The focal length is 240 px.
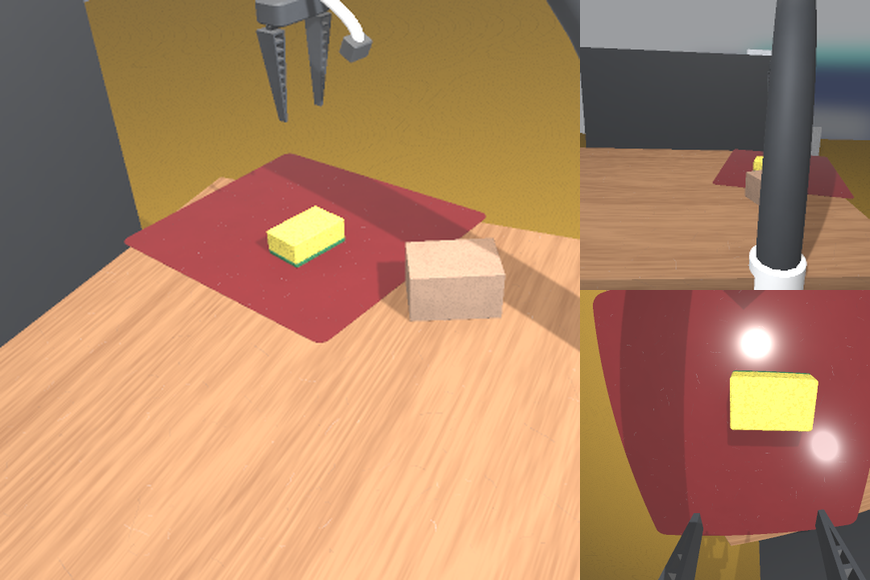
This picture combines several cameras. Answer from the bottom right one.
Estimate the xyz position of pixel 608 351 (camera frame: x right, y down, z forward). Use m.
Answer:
(-0.164, -0.114, 0.290)

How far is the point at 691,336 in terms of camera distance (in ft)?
0.898

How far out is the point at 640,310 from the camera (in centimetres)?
26.3

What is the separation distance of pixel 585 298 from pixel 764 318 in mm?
1196

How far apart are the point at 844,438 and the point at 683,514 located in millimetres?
299

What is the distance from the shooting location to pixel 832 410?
0.296 m

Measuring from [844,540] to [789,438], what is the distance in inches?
18.27

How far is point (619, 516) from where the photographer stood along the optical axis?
161.2 cm

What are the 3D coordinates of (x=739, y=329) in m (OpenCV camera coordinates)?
(0.015, -0.126, 0.264)

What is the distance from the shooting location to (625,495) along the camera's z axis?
4.924 feet

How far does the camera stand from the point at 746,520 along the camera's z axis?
15.76 inches

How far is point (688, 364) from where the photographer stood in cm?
29.0

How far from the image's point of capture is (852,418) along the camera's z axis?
298mm

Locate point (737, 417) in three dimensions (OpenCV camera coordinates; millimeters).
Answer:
(14, -21, 273)

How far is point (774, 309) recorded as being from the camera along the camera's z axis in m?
0.249
